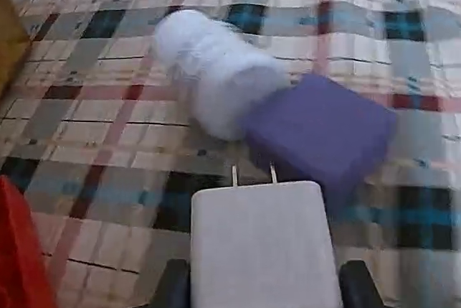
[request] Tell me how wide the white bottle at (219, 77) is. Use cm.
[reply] 3.0 cm
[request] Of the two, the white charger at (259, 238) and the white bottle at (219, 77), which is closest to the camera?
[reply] the white charger
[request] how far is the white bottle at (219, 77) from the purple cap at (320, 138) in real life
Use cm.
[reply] 3.9 cm
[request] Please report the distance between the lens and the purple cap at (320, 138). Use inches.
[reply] 5.6 in
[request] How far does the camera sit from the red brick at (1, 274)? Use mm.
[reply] 119 mm
